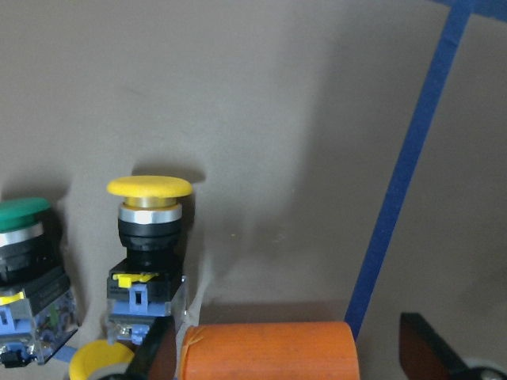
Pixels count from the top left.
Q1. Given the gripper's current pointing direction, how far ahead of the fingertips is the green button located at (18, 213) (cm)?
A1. 1.3

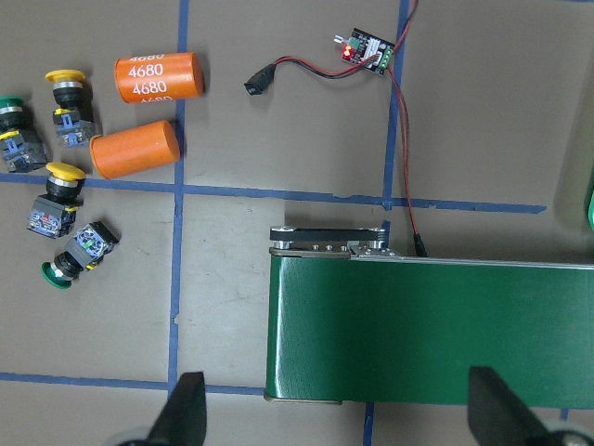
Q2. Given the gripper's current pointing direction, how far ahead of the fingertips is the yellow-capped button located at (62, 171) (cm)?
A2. 31.2

